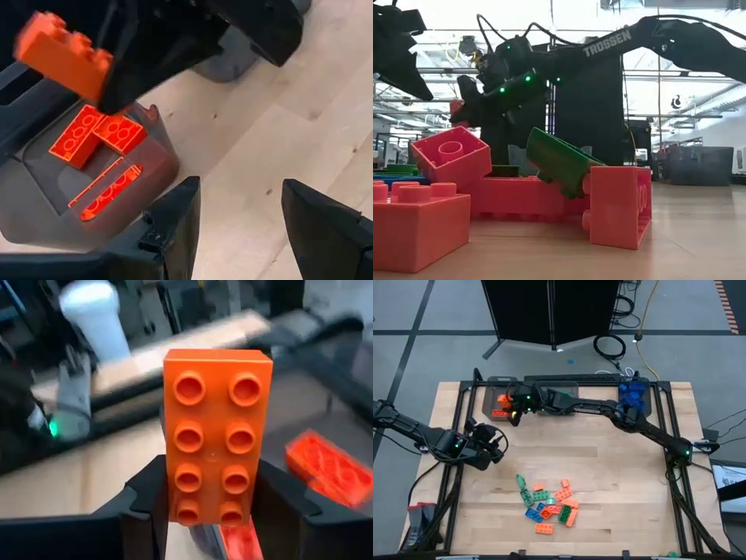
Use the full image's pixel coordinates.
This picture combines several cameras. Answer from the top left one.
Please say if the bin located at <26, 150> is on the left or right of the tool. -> left
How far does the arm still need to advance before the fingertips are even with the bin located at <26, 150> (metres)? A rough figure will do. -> about 0.22 metres
